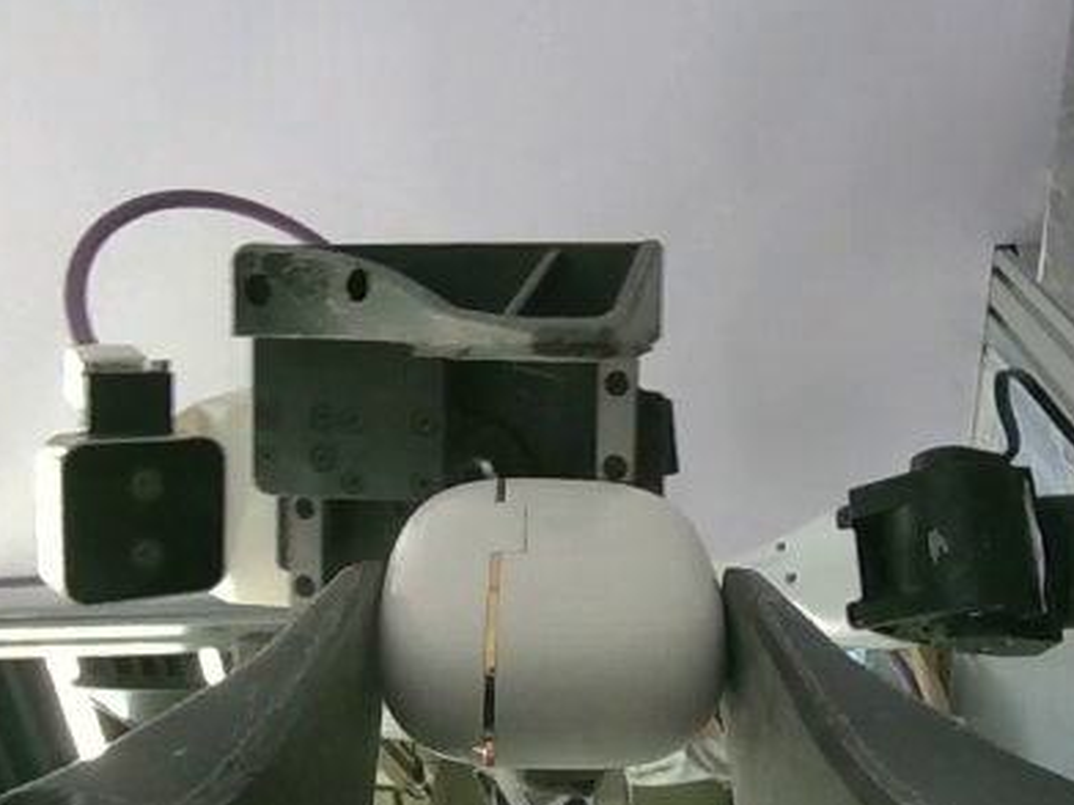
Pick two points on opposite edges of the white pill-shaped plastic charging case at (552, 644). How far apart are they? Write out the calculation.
True size ≈ 3.6 cm
Opposite edges: (552, 482), (552, 767)
Apparent size = 767 - 482 = 285 px
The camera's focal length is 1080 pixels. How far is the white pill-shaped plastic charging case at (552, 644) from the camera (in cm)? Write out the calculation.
Distance from the camera = focal length · true size / apparent size = 1080 · 3.6 / 285 = 13.6 cm
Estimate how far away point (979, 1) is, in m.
0.674
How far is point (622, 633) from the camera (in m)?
0.126
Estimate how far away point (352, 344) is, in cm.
25.6
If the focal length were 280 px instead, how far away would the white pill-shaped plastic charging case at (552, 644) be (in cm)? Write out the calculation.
Distance from the camera = focal length · true size / apparent size = 280 · 3.6 / 285 = 3.5 cm
